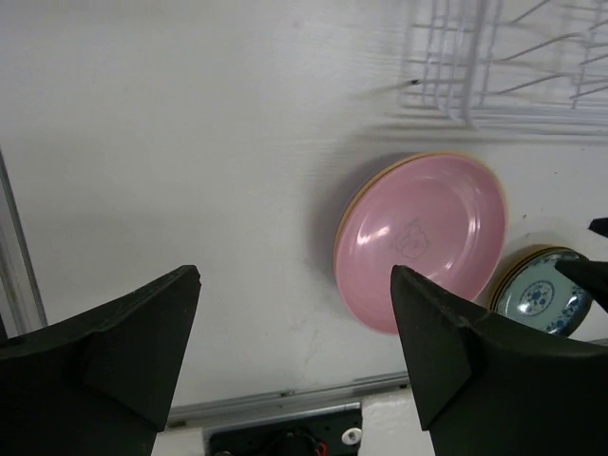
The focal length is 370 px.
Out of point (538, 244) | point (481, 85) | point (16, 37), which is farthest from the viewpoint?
point (538, 244)

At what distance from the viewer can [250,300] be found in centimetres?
40.3

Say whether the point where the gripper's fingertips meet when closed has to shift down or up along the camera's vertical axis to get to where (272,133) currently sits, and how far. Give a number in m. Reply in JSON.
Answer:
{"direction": "up", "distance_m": 0.110}

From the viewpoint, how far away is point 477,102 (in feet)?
1.25

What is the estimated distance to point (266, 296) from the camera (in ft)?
1.33

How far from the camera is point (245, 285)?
39.6cm

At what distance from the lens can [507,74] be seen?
379 mm

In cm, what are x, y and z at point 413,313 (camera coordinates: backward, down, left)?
(-11.8, 2.5, -3.4)

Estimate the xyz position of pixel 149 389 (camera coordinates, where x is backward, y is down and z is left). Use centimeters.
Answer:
(-10.4, 4.4, 4.4)

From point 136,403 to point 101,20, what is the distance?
1.016ft

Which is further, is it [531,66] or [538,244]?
[538,244]

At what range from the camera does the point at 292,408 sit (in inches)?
18.47

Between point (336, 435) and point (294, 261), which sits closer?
point (294, 261)

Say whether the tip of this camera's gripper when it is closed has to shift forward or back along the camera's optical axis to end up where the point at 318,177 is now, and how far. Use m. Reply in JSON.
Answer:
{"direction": "forward", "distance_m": 0.223}

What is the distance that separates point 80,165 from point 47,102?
0.179 ft

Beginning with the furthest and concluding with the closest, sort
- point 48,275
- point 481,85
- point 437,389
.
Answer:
point 481,85, point 48,275, point 437,389

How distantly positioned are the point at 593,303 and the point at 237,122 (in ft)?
1.79

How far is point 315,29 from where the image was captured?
1.067 ft

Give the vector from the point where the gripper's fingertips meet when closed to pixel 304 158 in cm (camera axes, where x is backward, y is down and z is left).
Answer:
(-21.3, -8.9, -0.4)

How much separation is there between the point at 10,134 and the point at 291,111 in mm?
235

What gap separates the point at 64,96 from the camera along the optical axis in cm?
30.1

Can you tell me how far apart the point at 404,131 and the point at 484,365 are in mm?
337

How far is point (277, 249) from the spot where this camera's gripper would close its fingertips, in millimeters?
242

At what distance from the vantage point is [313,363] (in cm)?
45.2

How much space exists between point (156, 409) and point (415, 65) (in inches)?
14.12

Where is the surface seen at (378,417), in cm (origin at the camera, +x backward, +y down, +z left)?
(-50.5, 25.2, -9.8)
